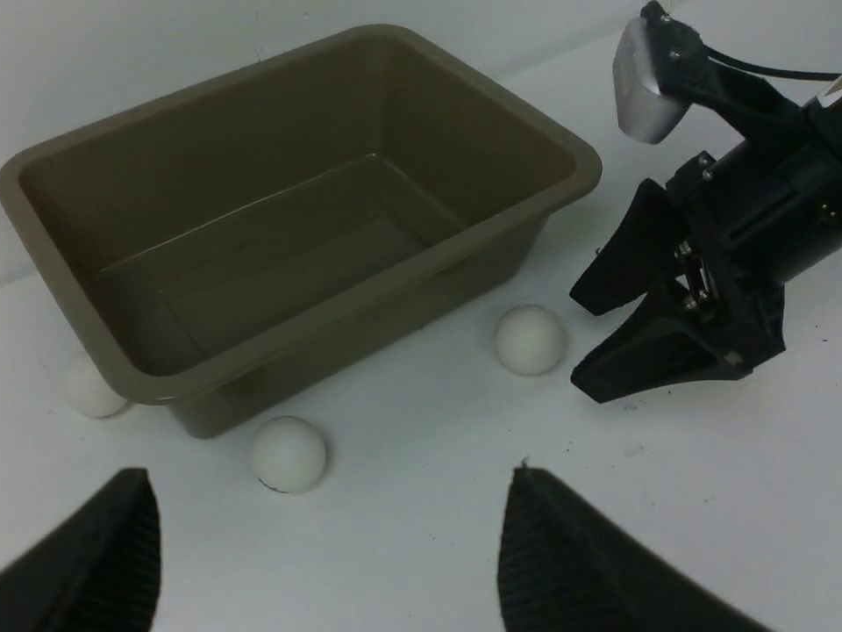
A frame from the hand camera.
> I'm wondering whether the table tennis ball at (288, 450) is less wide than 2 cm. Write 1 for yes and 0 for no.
0
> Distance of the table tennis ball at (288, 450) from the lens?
41.2 cm
